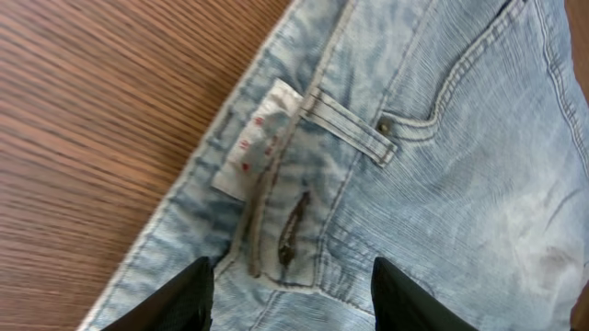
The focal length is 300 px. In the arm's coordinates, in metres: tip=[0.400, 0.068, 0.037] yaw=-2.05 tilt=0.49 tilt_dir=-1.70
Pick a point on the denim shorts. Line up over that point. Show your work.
Denim shorts: pixel (391, 148)
Where the gripper would land: (246, 212)
Error right in the picture ~ 0.079 m
Error up in the picture ~ 0.023 m
Picture right, in the arm's axes = (cos(yaw), sin(yaw)) = (cos(-2.05), sin(-2.05)) = (-0.461, -0.887)
Picture up, in the arm's axes = (-sin(yaw), cos(yaw)) = (0.887, -0.461)
Move = error right * picture right + error up * picture up = 0.079 * (-0.461, -0.887) + 0.023 * (0.887, -0.461) = (-0.016, -0.081) m
Target = tip + move = (0.400, 0.068) + (-0.016, -0.081) = (0.384, -0.013) m
Length of the move = sqrt((-0.016)**2 + (-0.081)**2) = 0.083 m
Lined up before moving (within 0.02 m)? 0.083 >= 0.02, so no
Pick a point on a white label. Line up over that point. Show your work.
White label: pixel (244, 165)
Where the gripper would land: (246, 212)
Error right in the picture ~ 0.000 m
Error up in the picture ~ 0.021 m
Picture right, in the arm's axes = (cos(yaw), sin(yaw)) = (cos(-2.05), sin(-2.05)) = (-0.461, -0.887)
Picture up, in the arm's axes = (-sin(yaw), cos(yaw)) = (0.887, -0.461)
Move = error right * picture right + error up * picture up = 0.000 * (-0.461, -0.887) + 0.021 * (0.887, -0.461) = (0.019, -0.010) m
Target = tip + move = (0.400, 0.068) + (0.019, -0.010) = (0.419, 0.058) m
Length of the move = sqrt(0.019**2 + (-0.010)**2) = 0.021 m
Lined up before moving (within 0.02 m)? 0.021 >= 0.02, so no
